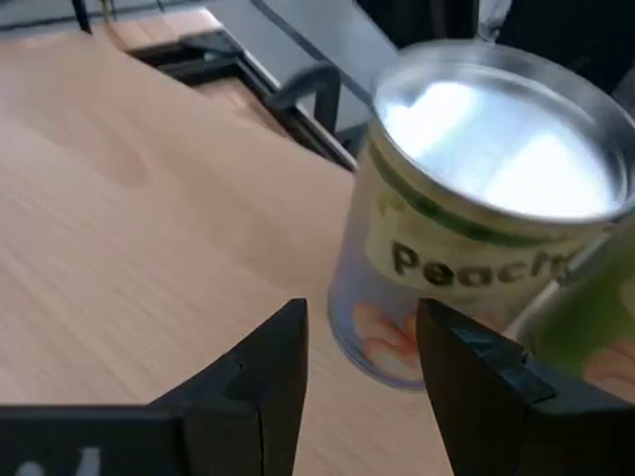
- the peach can near (490, 225) depth from viewpoint (millimeters): 91
- camera range to the surface at (196, 98) (millimeters): 261
- the surface at (425, 450) depth (millimeters): 148
- farther object (the surface at (450, 360) | the surface at (29, 230)): surface at (29, 230)
